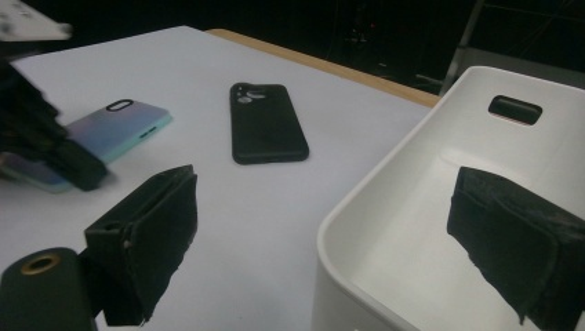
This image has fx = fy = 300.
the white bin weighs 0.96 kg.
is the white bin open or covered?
it's open at the top, with no lid on it.
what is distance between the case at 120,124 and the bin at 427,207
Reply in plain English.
The actual distance between the case at 120,124 and the bin at 427,207 is close to 0.327 m.
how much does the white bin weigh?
the white bin weighs 0.96 kg.
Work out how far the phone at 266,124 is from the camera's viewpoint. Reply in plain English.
The z-distance from the camera to the phone at 266,124 is 0.334 m.
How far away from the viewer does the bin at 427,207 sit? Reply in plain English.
The depth of the bin at 427,207 is 0.258 m.
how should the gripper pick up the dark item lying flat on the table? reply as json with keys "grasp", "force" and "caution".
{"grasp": "pinch it across its narrower width by the side edges", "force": "gentle but firm", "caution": "it lies flat, so get the jaw tips low without pushing hard into the table"}
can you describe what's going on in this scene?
a gripper with dark padded jaws is over a white table, with a white bin on the right. a black phone case or phone lies in the middle of the table, and a bluish-purple one lies to the left. another dark, blurry gripper-like part is reaching in from the left, and the background is mostly dark.
